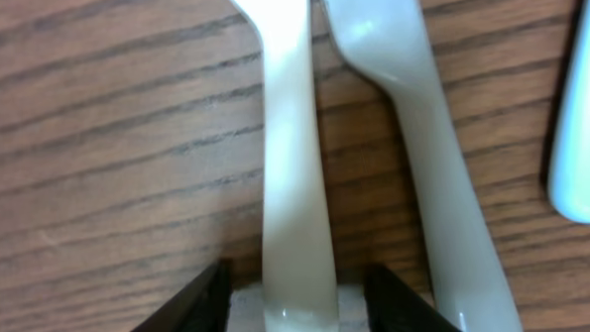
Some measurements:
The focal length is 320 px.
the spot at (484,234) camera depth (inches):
3.6
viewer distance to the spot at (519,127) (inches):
3.5
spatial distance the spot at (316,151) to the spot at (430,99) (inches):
1.3
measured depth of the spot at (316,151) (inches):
3.5
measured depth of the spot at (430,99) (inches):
3.4
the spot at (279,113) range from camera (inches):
3.4
